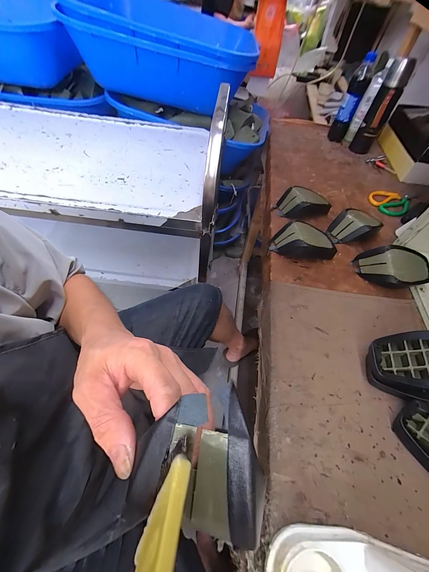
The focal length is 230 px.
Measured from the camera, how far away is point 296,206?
1.823 ft

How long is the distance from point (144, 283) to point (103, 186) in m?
0.298

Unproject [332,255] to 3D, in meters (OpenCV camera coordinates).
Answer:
(0.257, -0.067, 0.494)

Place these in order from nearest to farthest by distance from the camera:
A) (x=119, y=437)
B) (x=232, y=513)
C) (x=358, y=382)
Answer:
1. (x=232, y=513)
2. (x=119, y=437)
3. (x=358, y=382)

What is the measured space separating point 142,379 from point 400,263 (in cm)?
51.4

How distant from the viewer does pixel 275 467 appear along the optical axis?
0.981ft

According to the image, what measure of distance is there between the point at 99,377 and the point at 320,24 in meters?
1.966

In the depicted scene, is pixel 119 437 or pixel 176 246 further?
pixel 176 246

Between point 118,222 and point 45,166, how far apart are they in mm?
272

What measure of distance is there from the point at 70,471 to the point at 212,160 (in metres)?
0.543

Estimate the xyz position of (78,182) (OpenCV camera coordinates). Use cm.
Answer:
(-33.4, -25.4, 55.9)

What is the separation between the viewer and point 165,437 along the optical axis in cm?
12.5

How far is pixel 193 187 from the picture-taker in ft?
1.870

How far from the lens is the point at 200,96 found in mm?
775

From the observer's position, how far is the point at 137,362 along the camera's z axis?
0.505ft

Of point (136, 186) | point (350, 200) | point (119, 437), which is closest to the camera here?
point (119, 437)

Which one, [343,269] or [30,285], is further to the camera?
[343,269]

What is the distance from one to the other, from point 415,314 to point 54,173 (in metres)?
0.876

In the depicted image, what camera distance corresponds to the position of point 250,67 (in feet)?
2.306

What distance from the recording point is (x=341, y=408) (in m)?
0.344

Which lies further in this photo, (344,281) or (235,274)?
(235,274)

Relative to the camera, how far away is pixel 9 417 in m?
0.194

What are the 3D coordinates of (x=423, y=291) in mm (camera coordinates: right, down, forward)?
(427, 11, 466)
